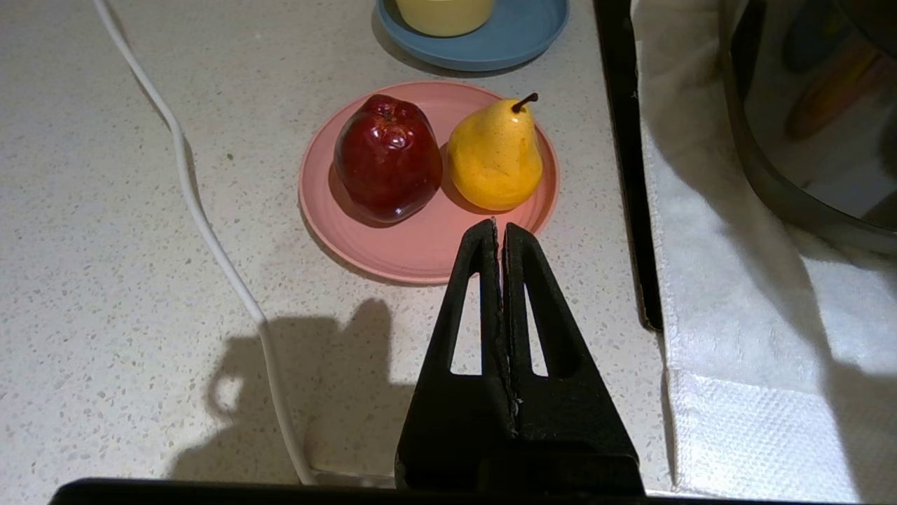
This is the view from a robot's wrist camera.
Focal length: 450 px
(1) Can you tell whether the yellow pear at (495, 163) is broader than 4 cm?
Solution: Yes.
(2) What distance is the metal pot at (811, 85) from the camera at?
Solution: 26.8 cm.
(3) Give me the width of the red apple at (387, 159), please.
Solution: 7.7 cm.
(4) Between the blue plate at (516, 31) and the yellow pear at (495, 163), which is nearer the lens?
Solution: The yellow pear.
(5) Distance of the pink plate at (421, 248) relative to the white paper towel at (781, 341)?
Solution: 24.9 cm.
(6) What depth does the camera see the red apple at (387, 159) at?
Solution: 28.9 cm.
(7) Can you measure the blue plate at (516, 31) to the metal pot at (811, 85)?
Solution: 26.3 cm.
